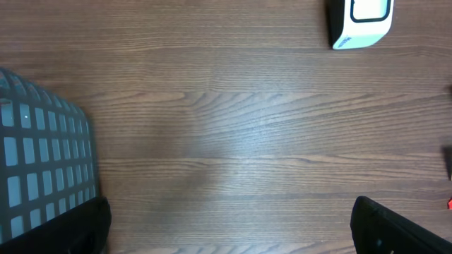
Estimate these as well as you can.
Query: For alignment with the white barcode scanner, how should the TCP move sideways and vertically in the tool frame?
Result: Needs 230 mm to the right and 71 mm up to point at the white barcode scanner.
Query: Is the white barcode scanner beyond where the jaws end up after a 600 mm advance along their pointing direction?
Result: no
